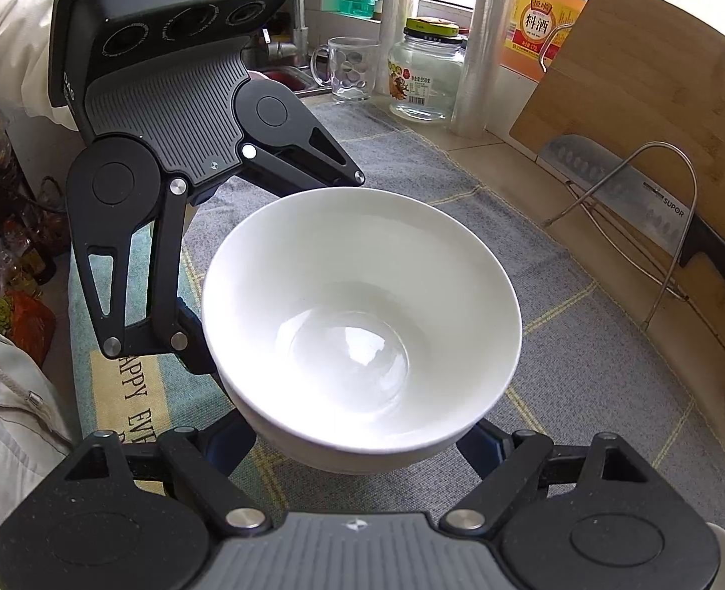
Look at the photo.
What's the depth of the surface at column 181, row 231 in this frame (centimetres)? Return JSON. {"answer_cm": 13.1}
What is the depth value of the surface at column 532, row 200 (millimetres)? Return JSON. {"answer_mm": 373}
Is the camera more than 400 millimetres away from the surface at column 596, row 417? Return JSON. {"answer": false}
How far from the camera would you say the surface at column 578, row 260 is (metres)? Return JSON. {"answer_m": 0.312}
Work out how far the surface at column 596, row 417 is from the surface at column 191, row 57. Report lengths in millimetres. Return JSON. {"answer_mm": 310}
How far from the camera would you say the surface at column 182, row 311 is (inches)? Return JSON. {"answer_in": 5.1}
